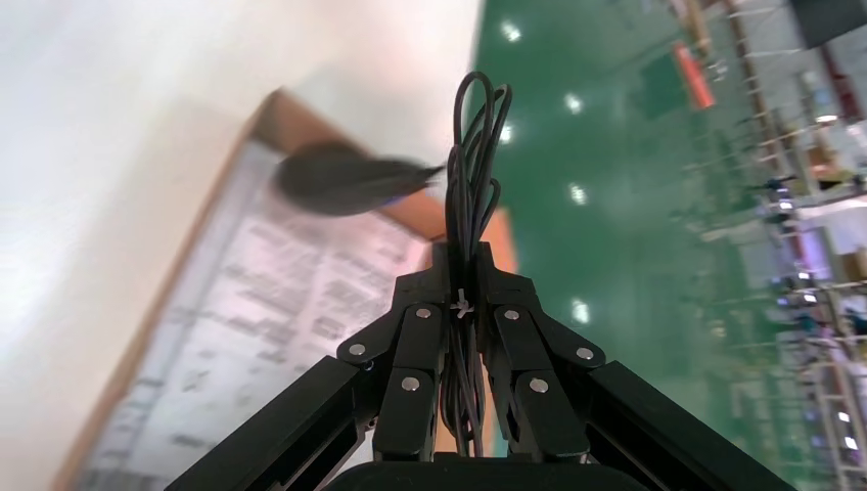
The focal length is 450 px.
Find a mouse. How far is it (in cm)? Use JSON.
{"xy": [343, 179], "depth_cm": 28.7}
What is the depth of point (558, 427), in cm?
8.0
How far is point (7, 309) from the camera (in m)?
0.209
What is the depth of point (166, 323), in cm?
24.5
